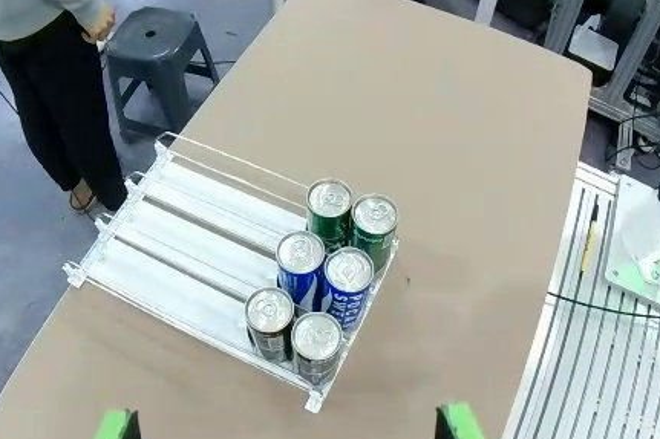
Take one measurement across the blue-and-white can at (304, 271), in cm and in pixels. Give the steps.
True size ≈ 4.5 cm
Endpoints: (279, 271), (322, 271)
Size in the image = 322 − 279 = 43 px
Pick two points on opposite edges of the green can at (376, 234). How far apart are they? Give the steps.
True size ≈ 4.7 cm
Endpoints: (352, 234), (395, 234)
Size in the image = 395 − 352 = 43 px
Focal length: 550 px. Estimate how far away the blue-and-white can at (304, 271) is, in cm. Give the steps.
Distance = focal length × true size ÷ size in the image = 550 × 4.5 ÷ 43 = 57.6 cm
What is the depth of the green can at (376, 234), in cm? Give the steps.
Distance = focal length × true size ÷ size in the image = 550 × 4.7 ÷ 43 = 60.1 cm
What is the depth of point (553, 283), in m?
0.858
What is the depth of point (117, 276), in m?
0.719
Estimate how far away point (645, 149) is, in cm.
186.4
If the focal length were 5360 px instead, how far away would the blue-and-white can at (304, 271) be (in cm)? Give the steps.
Distance = focal length × true size ÷ size in the image = 5360 × 4.5 ÷ 43 = 560.9 cm
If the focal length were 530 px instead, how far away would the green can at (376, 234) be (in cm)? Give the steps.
Distance = focal length × true size ÷ size in the image = 530 × 4.7 ÷ 43 = 57.9 cm
